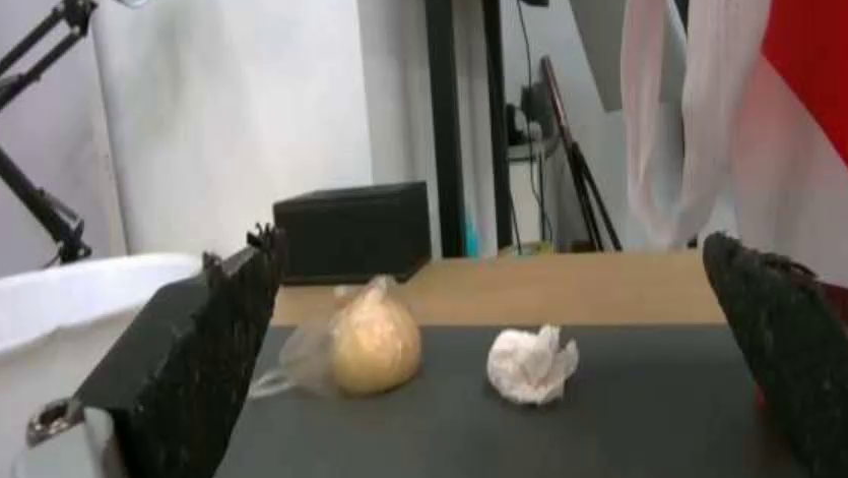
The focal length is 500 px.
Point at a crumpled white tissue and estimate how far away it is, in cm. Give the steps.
Location: (532, 366)
Edge pixels: (486, 365), (578, 365)
Apparent span = 578 − 486 = 92 px
True span ≈ 6.9 cm
Depth = focal length × true span / apparent span = 500 × 6.9 / 92 = 37.5 cm
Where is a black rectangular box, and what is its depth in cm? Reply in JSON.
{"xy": [354, 231], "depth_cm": 66.9}
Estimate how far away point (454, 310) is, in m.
0.550
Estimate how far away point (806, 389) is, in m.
0.087
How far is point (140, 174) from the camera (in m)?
0.928
